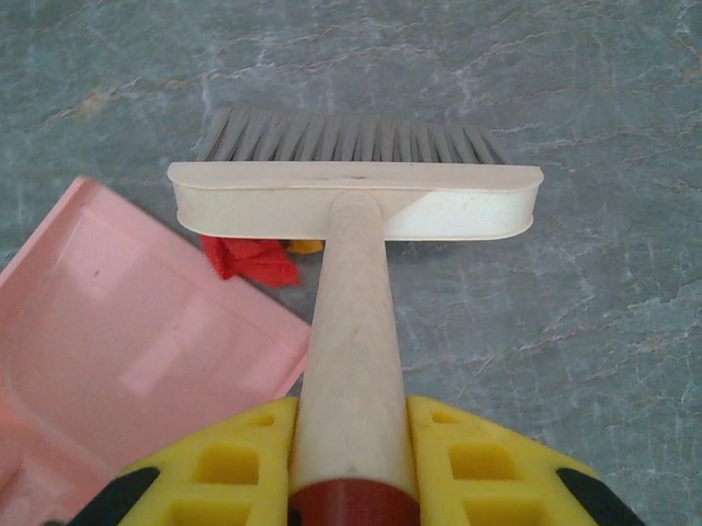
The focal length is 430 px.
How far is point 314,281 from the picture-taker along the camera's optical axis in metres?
0.232

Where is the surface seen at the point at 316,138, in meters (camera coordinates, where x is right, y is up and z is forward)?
(-0.019, 0.060, 0.213)

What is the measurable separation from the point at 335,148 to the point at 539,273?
13.2 centimetres

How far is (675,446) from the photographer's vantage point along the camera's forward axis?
235mm

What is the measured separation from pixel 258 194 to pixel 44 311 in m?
0.144

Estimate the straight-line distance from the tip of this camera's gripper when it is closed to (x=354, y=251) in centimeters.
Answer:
5.5

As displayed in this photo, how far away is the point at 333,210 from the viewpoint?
16.3 cm

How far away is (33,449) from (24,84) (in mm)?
194

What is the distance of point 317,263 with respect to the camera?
0.763 ft

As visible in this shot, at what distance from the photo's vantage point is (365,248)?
0.447ft

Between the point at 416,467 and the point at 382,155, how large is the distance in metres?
0.158

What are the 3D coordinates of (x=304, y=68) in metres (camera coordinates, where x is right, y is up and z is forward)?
(-0.029, 0.109, 0.243)

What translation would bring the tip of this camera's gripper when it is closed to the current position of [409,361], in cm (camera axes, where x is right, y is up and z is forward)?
(2.9, -2.0, 13.7)

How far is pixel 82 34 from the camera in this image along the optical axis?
0.237 metres

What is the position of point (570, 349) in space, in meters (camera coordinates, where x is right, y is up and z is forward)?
(0.120, -0.050, 0.237)

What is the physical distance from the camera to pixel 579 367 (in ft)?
0.774

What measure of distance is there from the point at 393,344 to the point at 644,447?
216mm

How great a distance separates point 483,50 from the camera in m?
0.251

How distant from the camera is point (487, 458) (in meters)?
0.072

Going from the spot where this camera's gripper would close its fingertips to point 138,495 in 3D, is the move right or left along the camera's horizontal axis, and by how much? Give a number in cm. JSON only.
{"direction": "left", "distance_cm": 3.2}

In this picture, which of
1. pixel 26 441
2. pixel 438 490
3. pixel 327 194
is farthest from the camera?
pixel 26 441

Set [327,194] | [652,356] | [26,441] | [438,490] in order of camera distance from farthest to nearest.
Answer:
[652,356], [26,441], [327,194], [438,490]

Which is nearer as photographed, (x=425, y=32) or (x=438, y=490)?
(x=438, y=490)

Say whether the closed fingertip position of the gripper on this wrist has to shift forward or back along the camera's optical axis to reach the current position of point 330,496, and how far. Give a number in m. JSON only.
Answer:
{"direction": "back", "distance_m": 0.027}

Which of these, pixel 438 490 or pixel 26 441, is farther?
pixel 26 441

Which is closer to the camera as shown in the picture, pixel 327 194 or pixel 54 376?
pixel 327 194

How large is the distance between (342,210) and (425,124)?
10.2 cm
